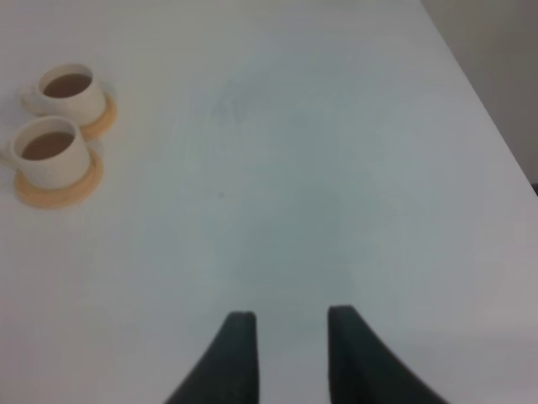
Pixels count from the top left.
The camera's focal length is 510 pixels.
Side offset from my fingertips to the orange saucer at 59,192? Roughly is fine.
left: 0.18 meters

How far ahead of your fingertips is the orange saucer at 59,192, counting only the way the gripper faces? Roughly is fine.
0.32 meters

